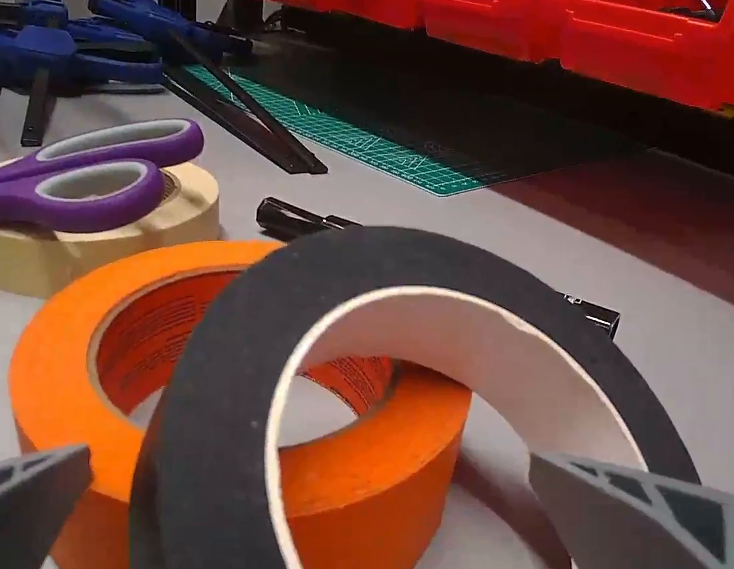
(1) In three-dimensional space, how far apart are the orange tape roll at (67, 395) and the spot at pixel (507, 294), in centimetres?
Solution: ~9.9 centimetres
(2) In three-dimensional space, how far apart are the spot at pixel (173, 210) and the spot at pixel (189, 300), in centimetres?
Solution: ~7.9 centimetres
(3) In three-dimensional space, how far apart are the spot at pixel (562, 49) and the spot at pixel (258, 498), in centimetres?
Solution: ~29.6 centimetres
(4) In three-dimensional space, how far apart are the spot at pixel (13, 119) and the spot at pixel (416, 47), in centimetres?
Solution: ~46.4 centimetres
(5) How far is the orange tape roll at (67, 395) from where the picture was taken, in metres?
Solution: 0.136 metres, roughly.
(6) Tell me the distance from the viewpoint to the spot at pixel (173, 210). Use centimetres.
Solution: Around 26.1 centimetres.
